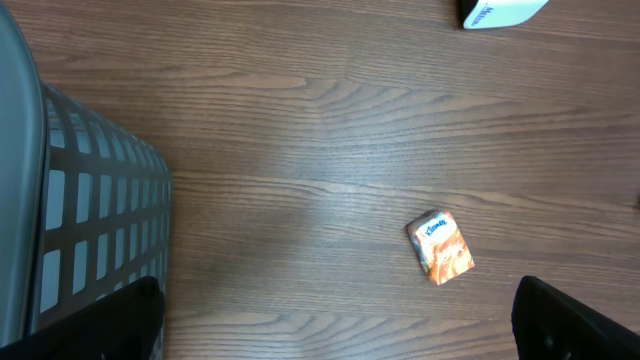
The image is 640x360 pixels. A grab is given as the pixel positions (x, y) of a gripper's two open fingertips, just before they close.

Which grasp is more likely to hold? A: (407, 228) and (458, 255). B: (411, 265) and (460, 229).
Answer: B

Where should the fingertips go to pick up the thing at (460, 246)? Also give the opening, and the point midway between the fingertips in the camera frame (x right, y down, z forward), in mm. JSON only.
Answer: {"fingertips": [[410, 265], [460, 228]], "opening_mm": 78, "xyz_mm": [140, 81, 398]}

